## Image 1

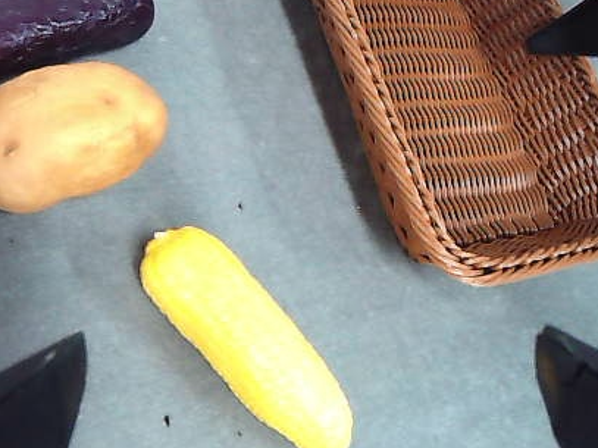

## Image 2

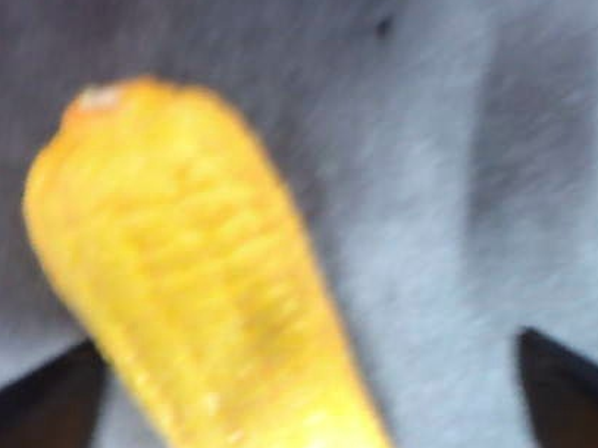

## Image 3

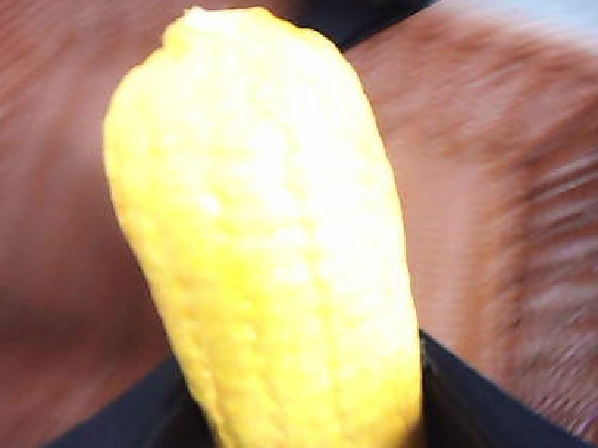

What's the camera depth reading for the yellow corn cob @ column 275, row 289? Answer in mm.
85
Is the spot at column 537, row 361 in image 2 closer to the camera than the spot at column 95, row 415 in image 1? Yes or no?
Yes
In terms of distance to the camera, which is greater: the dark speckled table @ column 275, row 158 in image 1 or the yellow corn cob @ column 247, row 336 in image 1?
dark speckled table
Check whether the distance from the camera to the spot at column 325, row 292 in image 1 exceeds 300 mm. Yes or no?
Yes
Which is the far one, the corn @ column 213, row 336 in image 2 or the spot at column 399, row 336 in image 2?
spot at column 399, row 336 in image 2
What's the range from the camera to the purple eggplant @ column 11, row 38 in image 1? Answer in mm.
326
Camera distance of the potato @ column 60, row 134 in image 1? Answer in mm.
293
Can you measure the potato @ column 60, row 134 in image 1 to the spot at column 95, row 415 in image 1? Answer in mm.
126
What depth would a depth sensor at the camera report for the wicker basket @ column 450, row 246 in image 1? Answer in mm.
343
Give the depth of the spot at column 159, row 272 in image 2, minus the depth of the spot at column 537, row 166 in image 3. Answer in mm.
-203
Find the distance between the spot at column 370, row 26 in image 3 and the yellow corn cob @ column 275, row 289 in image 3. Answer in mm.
202
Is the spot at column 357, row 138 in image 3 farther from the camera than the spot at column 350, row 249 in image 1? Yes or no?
No
